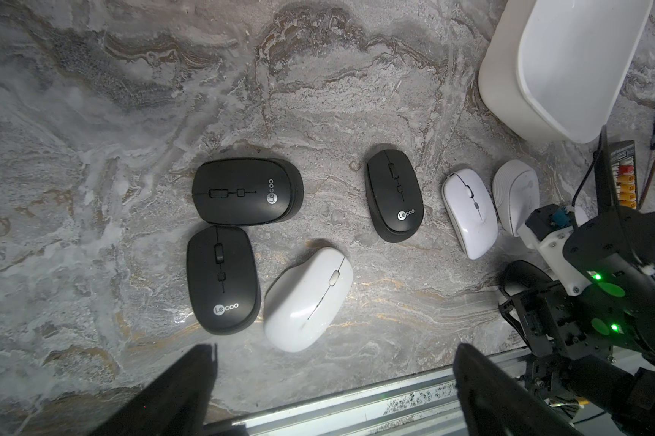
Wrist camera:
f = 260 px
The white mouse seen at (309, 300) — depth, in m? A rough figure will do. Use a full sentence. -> The z-distance from the camera to the white mouse seen at (309, 300) is 0.25 m.
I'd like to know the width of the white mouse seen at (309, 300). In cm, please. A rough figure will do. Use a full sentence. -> The breadth of the white mouse seen at (309, 300) is about 7 cm.
